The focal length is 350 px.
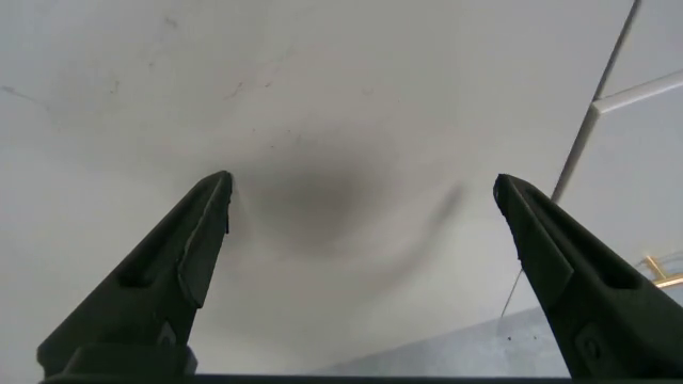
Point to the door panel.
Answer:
(352,107)

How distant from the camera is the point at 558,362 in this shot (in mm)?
534

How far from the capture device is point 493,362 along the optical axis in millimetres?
559

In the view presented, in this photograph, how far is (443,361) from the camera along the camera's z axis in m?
0.581

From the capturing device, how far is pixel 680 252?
1.271 ft

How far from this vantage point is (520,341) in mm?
559

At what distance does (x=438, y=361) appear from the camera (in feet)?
1.915
